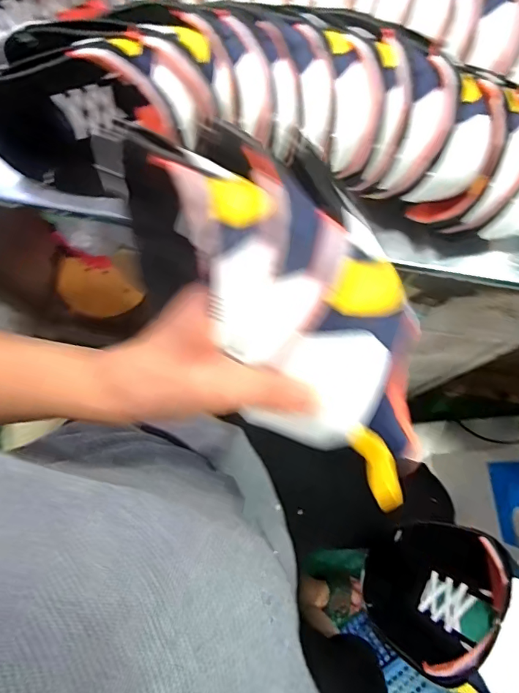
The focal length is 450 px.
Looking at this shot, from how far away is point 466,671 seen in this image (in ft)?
1.40

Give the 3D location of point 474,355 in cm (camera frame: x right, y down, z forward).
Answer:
(36.9, 1.3, 75.4)

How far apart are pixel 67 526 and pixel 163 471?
17.2 centimetres

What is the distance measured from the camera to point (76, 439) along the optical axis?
1.254 feet

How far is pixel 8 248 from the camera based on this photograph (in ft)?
3.11

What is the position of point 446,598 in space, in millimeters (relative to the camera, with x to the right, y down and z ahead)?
(221, 293, 539)

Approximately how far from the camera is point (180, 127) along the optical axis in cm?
40.0

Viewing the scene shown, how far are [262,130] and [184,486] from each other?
324 mm

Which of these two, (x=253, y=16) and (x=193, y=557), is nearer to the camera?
(x=193, y=557)

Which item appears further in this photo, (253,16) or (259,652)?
(253,16)

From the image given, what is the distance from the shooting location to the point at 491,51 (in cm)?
42.2

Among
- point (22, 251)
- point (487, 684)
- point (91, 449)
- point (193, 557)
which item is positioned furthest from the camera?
point (22, 251)

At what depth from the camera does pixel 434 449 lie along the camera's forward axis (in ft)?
3.60

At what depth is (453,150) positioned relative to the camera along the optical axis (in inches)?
15.15

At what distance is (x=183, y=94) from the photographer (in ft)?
1.27

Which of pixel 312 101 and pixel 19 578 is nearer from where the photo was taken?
pixel 19 578

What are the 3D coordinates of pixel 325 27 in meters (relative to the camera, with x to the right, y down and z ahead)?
(0.060, -0.286, 0.380)

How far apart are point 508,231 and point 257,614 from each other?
0.40 metres

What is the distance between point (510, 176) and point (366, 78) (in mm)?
157

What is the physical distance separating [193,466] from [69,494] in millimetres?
187

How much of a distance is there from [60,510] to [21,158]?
1.381 feet

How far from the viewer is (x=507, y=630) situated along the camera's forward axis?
0.41m

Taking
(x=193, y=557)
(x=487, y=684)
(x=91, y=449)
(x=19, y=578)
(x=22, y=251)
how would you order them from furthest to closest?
(x=22, y=251) → (x=487, y=684) → (x=91, y=449) → (x=193, y=557) → (x=19, y=578)
